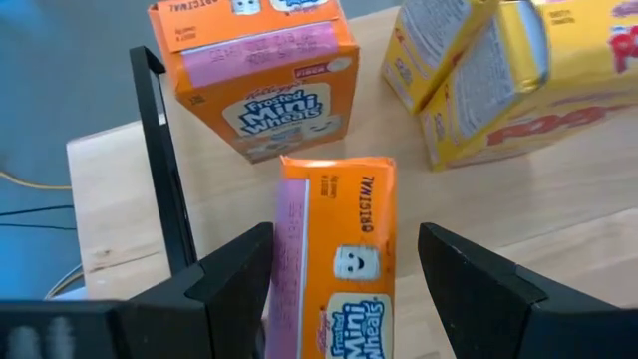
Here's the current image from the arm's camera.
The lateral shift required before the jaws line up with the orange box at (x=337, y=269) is 5 mm to the left.
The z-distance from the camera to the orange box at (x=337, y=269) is 93 mm.
